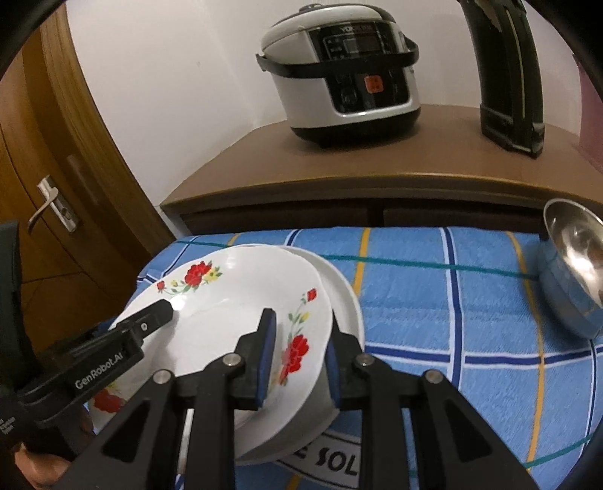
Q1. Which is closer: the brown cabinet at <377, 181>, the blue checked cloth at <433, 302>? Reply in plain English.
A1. The blue checked cloth.

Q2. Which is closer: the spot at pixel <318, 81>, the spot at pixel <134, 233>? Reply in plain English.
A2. The spot at pixel <318, 81>.

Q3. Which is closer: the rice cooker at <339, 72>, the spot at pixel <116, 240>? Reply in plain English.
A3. The rice cooker at <339, 72>.

